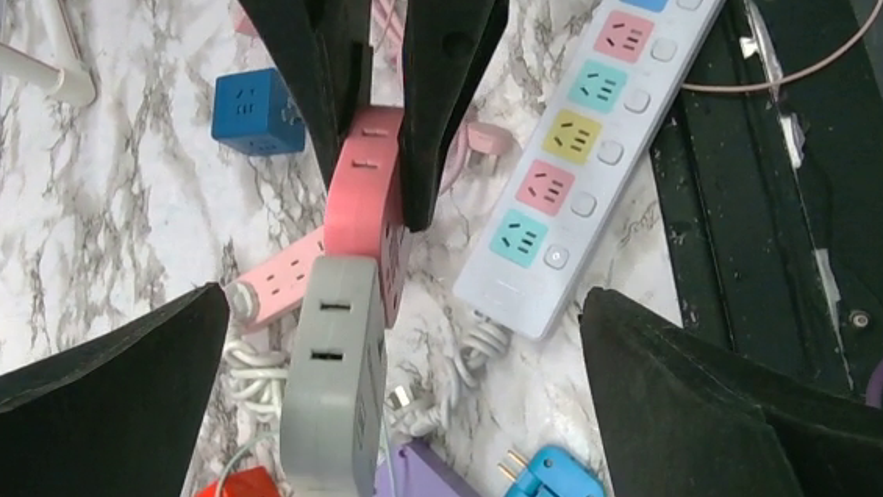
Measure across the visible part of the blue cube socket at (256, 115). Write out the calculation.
Actual size ≈ 7.3 cm
Edge pixels: (252, 72), (261, 155)
Apparent size = √((261 − 252)² + (155 − 72)²) = 83 px
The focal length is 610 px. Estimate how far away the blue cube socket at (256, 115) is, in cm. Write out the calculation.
Distance = focal length × actual size ÷ apparent size = 610 × 7.3 ÷ 83 = 53.7 cm
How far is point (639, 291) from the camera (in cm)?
44.1
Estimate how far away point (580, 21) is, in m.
0.50
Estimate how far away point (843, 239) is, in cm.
40.4
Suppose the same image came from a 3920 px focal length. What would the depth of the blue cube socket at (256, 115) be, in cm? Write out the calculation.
Distance = focal length × actual size ÷ apparent size = 3920 × 7.3 ÷ 83 = 344.8 cm
